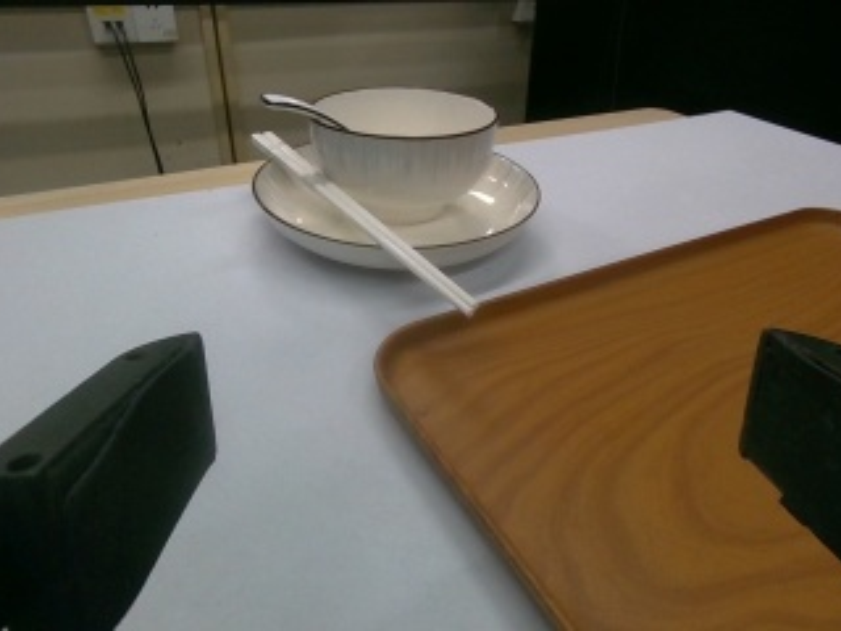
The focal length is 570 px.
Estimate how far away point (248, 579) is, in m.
0.178
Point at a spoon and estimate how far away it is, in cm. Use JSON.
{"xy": [279, 101], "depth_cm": 30.9}
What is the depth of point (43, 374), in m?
0.250
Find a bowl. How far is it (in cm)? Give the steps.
Pixel: (406, 159)
Edge pixels: (316, 155), (490, 155)
Size in pixels = 490 - 316 = 174 px
True size ≈ 10.2 cm
Distance from the camera = focal length × true size / size in pixels = 570 × 10.2 / 174 = 33.4 cm
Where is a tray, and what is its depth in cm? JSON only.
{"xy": [566, 398], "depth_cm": 24.4}
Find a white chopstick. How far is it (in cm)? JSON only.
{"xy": [266, 140], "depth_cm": 39.6}
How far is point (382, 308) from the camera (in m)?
0.302
